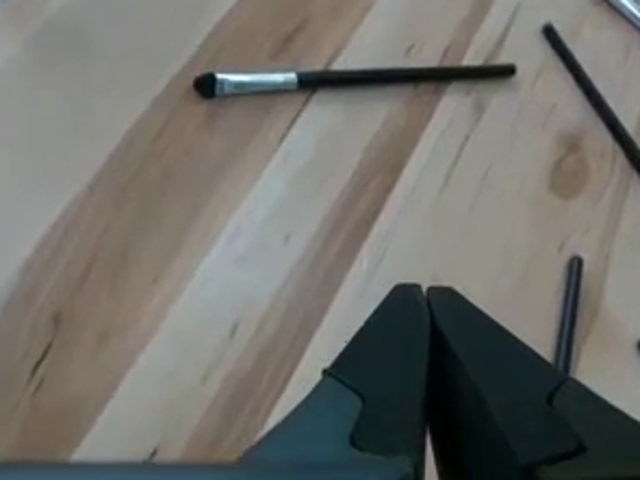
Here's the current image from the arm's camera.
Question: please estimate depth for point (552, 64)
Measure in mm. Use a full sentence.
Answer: In camera coordinates, point (552, 64) has a depth of 310 millimetres.

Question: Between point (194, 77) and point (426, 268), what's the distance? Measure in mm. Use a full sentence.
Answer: The direct distance between point (194, 77) and point (426, 268) works out to 108 millimetres.

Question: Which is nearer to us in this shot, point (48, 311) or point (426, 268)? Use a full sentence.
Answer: Of point (48, 311) and point (426, 268), the shallower in depth is point (48, 311).

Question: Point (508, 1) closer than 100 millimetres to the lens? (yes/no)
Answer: No.

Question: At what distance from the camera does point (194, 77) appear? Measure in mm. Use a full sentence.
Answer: From the viewpoint of this photo, point (194, 77) is 248 millimetres away.

